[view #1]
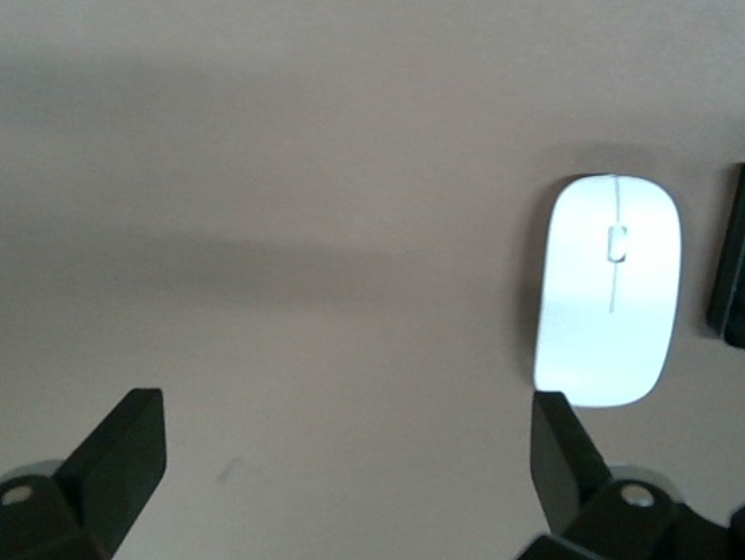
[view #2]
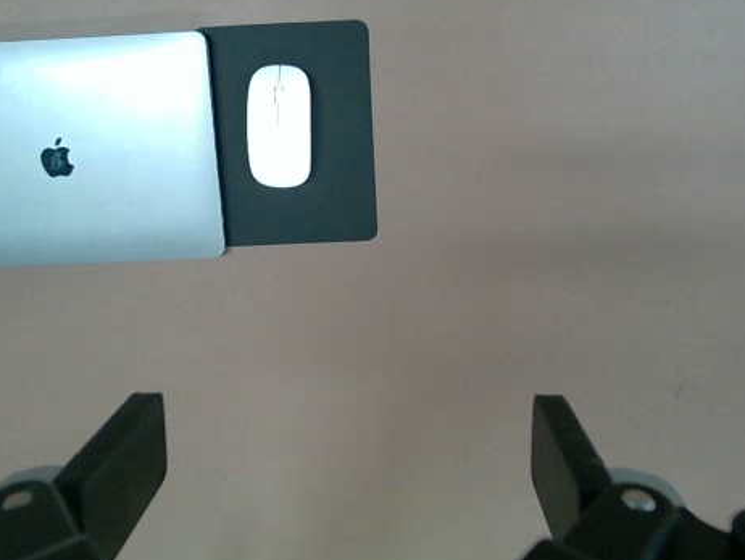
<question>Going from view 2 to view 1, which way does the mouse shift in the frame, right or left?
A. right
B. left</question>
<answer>A.</answer>
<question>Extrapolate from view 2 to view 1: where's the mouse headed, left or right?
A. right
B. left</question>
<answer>A.</answer>
